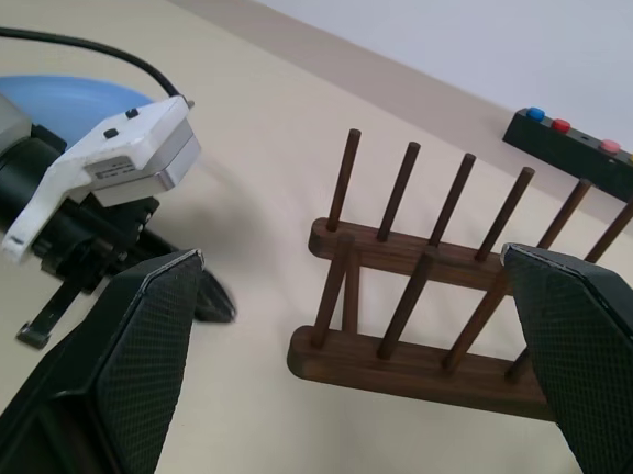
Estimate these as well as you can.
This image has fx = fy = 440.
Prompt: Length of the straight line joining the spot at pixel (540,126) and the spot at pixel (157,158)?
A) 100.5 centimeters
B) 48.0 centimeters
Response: B

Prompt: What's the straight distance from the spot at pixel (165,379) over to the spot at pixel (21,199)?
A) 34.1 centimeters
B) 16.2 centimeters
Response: B

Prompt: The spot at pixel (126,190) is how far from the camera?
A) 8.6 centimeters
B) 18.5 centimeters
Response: B

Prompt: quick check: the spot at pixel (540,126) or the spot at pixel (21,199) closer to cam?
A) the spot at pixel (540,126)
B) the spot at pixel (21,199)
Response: B

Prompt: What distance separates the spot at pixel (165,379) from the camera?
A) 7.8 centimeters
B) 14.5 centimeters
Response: A

